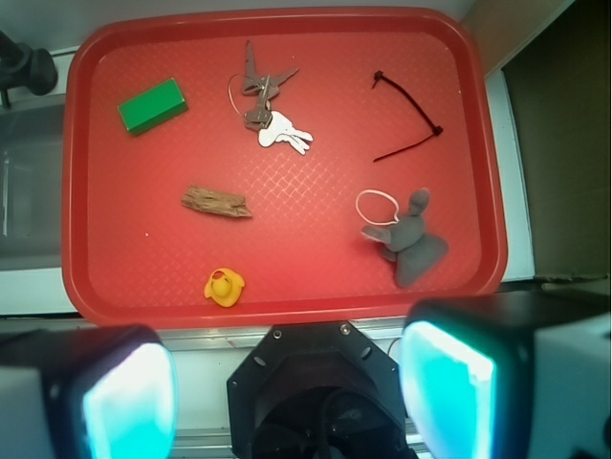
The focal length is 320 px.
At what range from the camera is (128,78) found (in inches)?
12.16

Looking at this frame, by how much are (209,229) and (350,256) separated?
13.4cm

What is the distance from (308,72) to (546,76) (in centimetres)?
22.4

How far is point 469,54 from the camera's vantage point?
30.5cm

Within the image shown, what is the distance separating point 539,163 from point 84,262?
1.468ft

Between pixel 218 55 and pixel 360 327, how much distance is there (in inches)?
11.84

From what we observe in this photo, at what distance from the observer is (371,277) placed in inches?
11.61

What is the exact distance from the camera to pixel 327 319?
11.06 inches

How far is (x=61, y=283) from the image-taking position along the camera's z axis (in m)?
0.294

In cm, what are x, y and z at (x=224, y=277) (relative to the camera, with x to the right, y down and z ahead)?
(-5.7, 3.8, 27.2)

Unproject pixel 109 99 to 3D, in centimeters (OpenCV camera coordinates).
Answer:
(-18.3, -13.5, 30.6)

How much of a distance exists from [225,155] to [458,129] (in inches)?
9.27

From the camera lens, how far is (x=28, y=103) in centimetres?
30.8

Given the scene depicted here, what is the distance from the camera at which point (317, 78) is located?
312mm

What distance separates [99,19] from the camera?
0.986 feet

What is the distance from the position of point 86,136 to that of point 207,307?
0.682ft

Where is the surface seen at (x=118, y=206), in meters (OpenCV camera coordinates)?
(-0.166, -0.027, 0.297)

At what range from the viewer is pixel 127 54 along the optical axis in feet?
1.023
